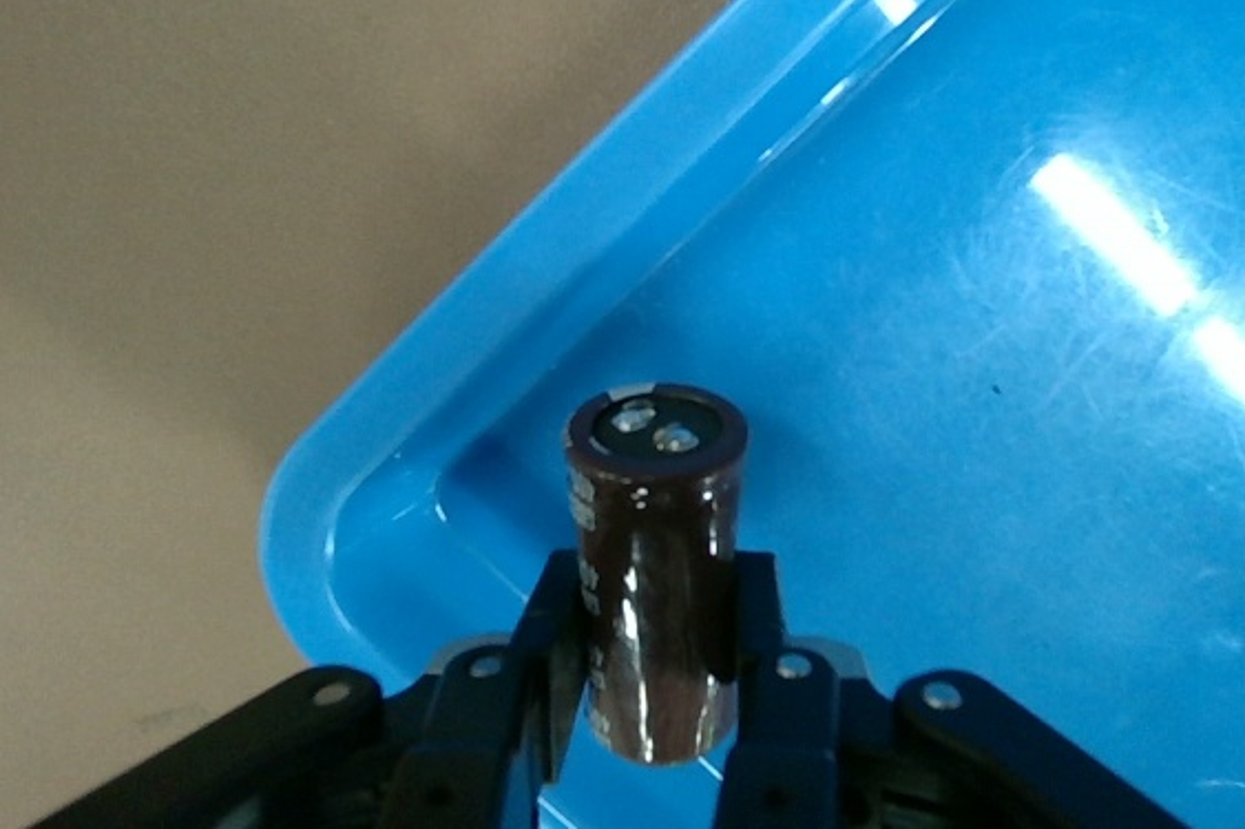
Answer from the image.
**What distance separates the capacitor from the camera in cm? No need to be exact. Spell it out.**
Thirteen centimetres.

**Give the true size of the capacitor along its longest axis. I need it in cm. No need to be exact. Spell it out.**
Seven centimetres.

